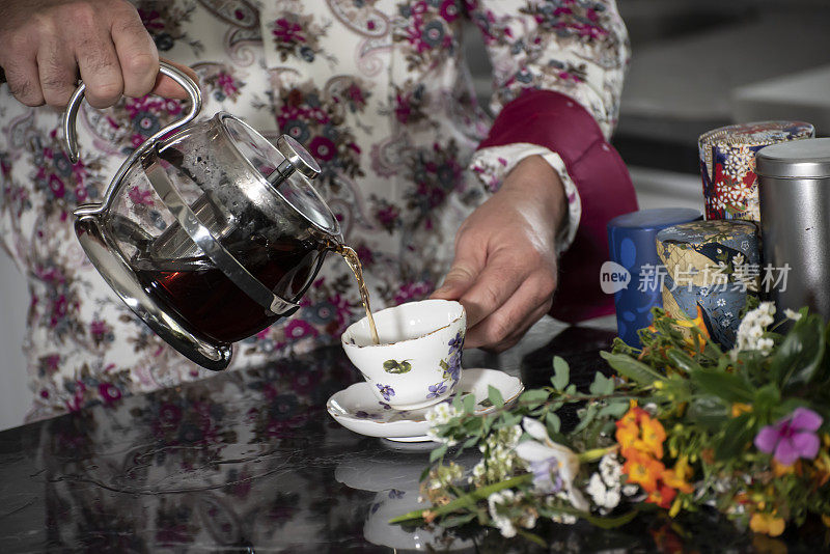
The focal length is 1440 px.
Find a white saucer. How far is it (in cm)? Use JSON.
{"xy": [413, 420], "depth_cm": 93.9}
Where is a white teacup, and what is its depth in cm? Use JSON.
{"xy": [410, 352], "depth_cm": 95.0}
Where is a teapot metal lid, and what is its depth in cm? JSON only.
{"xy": [282, 171], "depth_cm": 92.8}
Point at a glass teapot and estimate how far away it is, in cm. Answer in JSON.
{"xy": [206, 228], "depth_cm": 89.2}
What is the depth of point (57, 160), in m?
1.235
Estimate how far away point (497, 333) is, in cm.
107.0
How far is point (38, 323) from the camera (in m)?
1.291
